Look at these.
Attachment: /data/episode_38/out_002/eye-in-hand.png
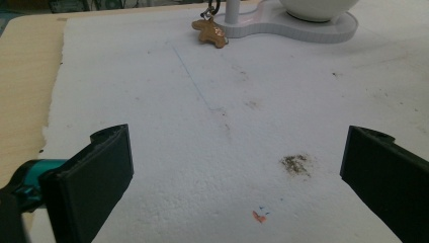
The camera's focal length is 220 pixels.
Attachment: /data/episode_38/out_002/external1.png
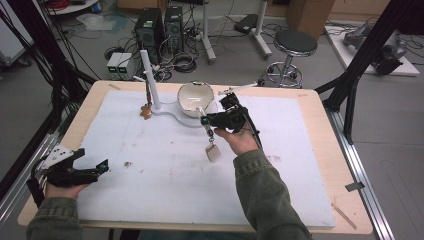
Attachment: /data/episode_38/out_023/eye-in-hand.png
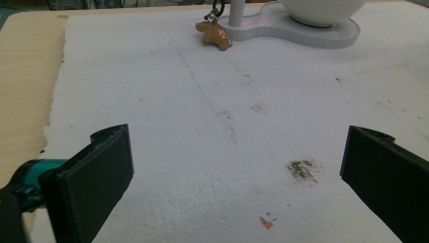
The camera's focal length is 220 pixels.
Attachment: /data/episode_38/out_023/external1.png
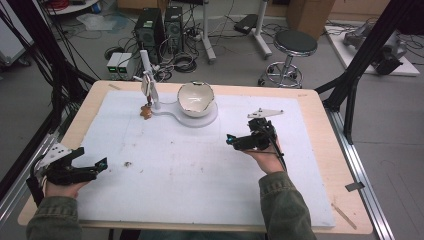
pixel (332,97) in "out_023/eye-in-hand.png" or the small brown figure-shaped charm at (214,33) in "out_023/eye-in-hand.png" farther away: small brown figure-shaped charm at (214,33) in "out_023/eye-in-hand.png"
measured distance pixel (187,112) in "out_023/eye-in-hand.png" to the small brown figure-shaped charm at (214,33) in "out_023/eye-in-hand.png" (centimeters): 14.6
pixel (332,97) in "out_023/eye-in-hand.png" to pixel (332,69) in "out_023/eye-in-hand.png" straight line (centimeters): 6.6
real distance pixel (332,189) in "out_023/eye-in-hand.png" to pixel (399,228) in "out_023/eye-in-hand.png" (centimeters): 10.1
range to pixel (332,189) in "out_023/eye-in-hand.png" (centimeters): 16.2
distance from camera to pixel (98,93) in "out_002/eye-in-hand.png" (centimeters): 21.7
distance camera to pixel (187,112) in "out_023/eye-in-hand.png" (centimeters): 20.6
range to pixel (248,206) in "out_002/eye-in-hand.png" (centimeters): 14.8
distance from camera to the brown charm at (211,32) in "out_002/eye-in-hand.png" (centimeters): 30.1
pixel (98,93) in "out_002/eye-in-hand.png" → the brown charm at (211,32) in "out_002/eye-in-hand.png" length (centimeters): 16.9
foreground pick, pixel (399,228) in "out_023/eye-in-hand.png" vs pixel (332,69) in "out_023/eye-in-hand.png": pixel (399,228) in "out_023/eye-in-hand.png"
